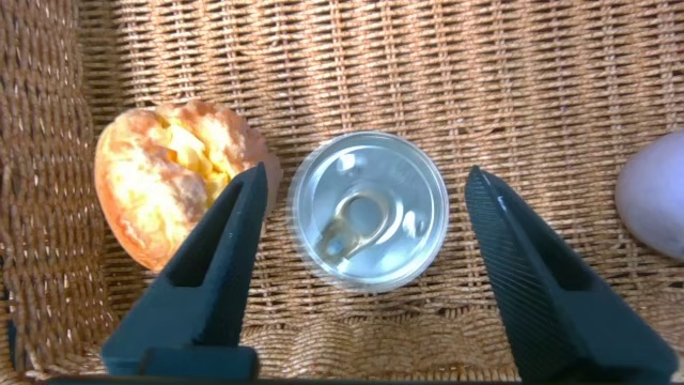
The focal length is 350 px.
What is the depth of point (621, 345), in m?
0.067
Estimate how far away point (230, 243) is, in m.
0.091
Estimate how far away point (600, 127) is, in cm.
18.5
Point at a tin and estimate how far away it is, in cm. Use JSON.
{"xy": [369, 197], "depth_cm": 15.2}
